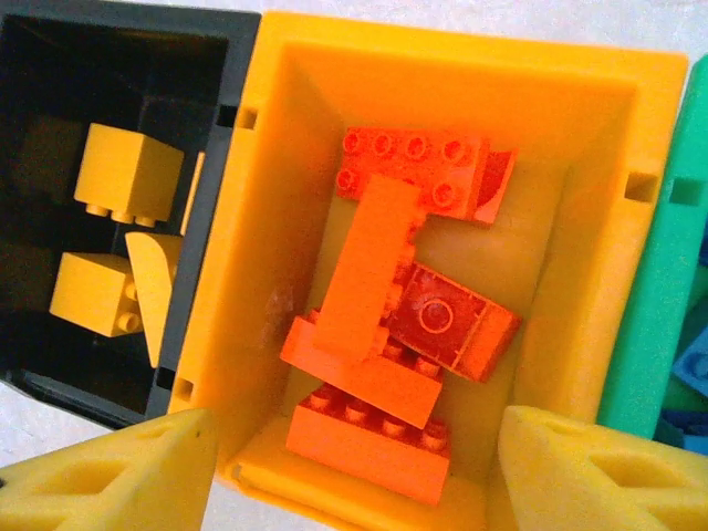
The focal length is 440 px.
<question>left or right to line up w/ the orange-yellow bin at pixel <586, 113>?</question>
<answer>Confirmed: right.</answer>
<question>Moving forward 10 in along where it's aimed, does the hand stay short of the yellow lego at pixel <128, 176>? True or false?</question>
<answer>False.</answer>
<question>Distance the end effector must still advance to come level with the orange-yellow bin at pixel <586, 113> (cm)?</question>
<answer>6.7 cm forward.</answer>
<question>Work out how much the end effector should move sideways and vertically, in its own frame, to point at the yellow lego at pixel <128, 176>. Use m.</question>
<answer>Move 0.106 m to the left and 0.021 m up.</answer>
